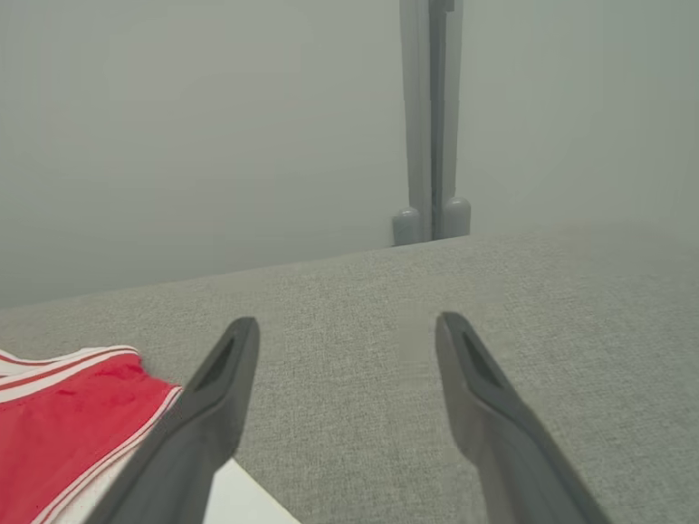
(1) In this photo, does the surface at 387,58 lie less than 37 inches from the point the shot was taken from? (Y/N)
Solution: Y
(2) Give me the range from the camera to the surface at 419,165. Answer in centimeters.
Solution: About 56.5 centimeters from the camera.
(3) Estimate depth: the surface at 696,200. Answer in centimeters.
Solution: Estimated at 64.6 centimeters.
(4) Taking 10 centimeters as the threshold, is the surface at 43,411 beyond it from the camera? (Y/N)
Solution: Y
